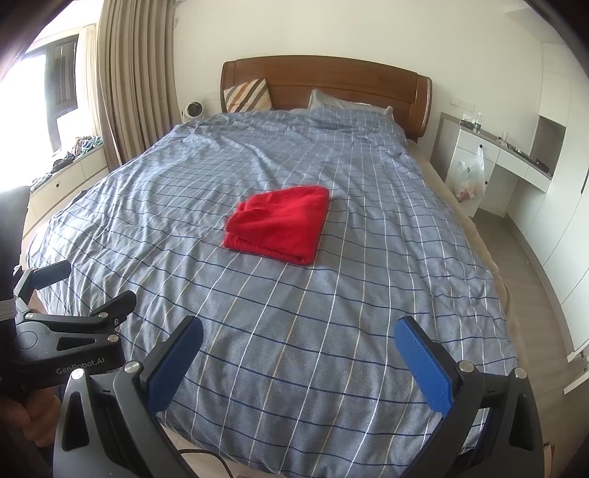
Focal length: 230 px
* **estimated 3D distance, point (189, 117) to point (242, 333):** 2.260 m
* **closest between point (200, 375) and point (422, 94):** Point (200, 375)
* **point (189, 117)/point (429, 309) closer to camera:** Point (429, 309)
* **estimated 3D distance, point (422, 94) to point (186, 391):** 2.124 m
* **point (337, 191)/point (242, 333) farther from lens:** Point (337, 191)
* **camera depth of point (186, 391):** 0.259 m
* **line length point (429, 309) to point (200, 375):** 0.384 m
